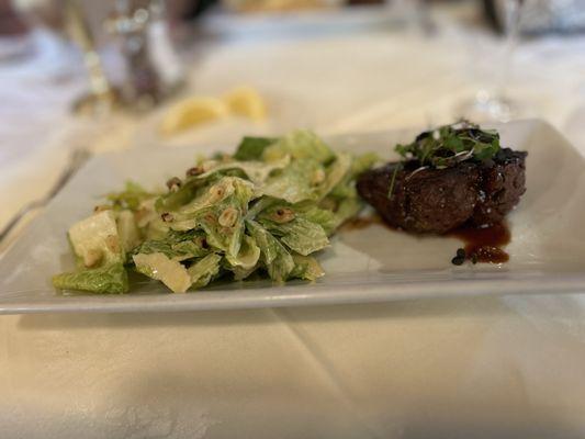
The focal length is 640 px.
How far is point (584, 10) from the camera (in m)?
0.603
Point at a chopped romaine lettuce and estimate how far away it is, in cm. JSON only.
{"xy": [222, 218], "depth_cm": 32.8}
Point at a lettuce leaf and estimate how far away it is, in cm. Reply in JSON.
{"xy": [94, 280], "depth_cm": 31.9}
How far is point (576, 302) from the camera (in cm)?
30.8
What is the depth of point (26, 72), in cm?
73.0
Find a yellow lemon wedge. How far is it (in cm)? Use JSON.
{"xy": [192, 113], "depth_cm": 53.3}
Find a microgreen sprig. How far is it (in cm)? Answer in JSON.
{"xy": [448, 147], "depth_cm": 34.7}
